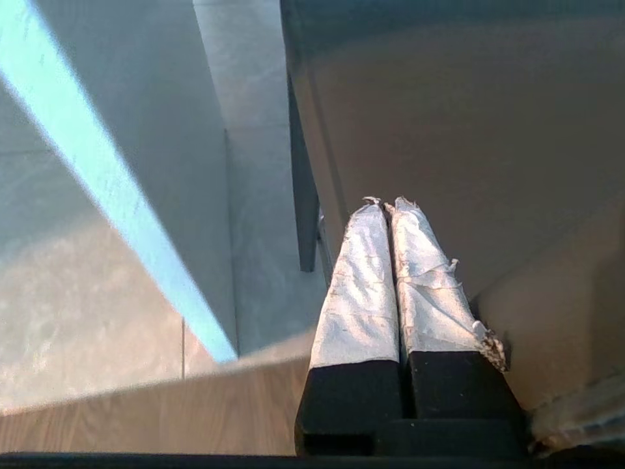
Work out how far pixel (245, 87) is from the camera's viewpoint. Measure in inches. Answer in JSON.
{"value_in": 48.8}

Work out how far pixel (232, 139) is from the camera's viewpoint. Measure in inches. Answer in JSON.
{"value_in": 44.4}

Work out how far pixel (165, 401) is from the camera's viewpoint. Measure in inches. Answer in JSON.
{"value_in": 30.1}

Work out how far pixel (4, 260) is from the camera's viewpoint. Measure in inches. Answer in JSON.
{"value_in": 36.2}

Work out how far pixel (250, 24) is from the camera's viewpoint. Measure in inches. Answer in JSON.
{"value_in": 55.6}

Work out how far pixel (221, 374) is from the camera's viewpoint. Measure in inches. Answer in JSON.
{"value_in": 31.0}

